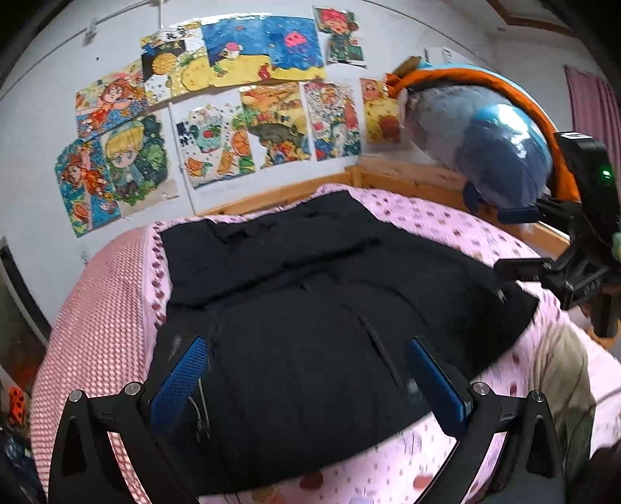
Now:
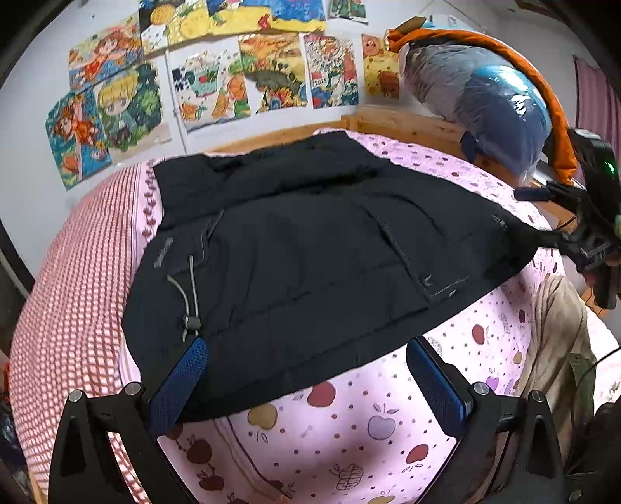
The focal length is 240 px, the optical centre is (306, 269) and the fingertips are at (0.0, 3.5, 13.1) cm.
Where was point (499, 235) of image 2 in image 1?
[496, 308]
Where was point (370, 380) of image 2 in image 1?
[353, 470]
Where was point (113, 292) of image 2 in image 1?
[129, 371]
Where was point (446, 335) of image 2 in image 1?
[427, 428]
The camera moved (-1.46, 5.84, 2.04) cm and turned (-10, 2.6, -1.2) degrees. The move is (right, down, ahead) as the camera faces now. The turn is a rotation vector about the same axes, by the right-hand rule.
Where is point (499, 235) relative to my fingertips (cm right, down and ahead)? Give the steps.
Same point in image 1: (496, 308)
Lens distortion: too large to triangulate
Depth ≈ 21.6 cm
Right of the camera ≈ 23.2 cm
Down from the camera ≈ -4.2 cm
From the fingertips = (right, down, depth) − fingertips = (23.2, -4.2, 21.6) − (0.0, 3.5, 13.1) = (23.2, -7.7, 8.5) cm
Between the fingers? no
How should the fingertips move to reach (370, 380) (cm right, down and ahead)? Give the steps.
Same point in image 1: (353, 470)
Lens distortion: too large to triangulate
Depth ≈ 13.9 cm
Right of the camera ≈ 4.1 cm
Down from the camera ≈ 7.2 cm
From the fingertips = (right, down, depth) − fingertips = (4.1, 7.2, 13.9) − (0.0, 3.5, 13.1) = (4.1, 3.7, 0.8) cm
Between the fingers? no
